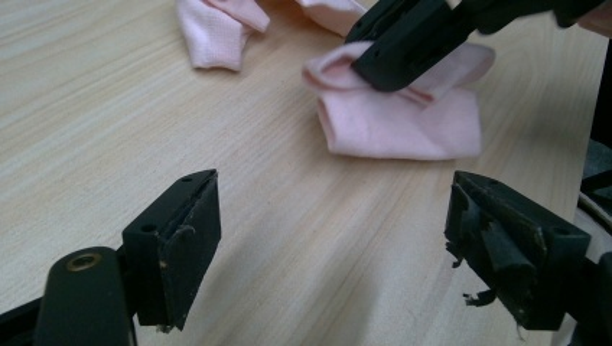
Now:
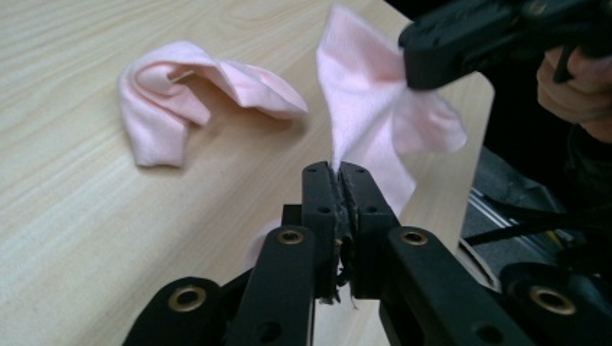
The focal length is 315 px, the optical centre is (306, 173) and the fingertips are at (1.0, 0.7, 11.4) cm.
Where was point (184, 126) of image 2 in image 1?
[241, 27]
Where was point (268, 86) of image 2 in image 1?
out of view
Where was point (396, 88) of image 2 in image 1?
out of view
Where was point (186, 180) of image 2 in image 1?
[244, 86]
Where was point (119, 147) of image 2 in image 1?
[176, 53]
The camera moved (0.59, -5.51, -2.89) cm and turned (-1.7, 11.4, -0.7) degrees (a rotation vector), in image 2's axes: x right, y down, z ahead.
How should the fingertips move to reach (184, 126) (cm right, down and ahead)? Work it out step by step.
Match in image 1: (241, 27)
Lens distortion: small
Without the rotation = (241, 27) rotated by (1.7, -11.4, 0.7) degrees = (172, 4)
Disparity in y = 4 - 126 = -122 px
Pixels from centre = 4 - 173 = -169 px
Depth = (focal length × move down - pixels from centre × move ahead) / disparity = (315 × (-5.51) - (-169) × (-2.89)) / (-122) = (-1735.65 - 488.41) / (-122) = -2224.06 / (-122) = 18.2 cm
Right of the camera = (x - centre x) × depth / focal length = (184 - 306) × 18.2 / 315 = -7.0 cm
Down from the camera = (y - centre y) × depth / focal length = (126 - 173) × 18.2 / 315 = -2.7 cm
Offset = (right, down, depth) - fingertips = (-7.0, -2.7, 18.2) - (1.0, 0.7, 11.4) = (-8.0, -3.4, 6.8) cm
Between the fingers? no
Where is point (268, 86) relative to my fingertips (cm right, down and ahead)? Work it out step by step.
Match in image 1: out of view, so can't triangulate
Depth ≈ 20.5 cm
Right of the camera = (x - centre x) × depth / focal length = (268 - 306) × 20.5 / 315 = -2.5 cm
Down from the camera = (y - centre y) × depth / focal length = (86 - 173) × 20.5 / 315 = -5.7 cm
Offset = (right, down, depth) - fingertips = (-2.5, -5.7, 20.5) - (1.0, 0.7, 11.4) = (-3.5, -6.4, 9.1) cm
Between the fingers? no
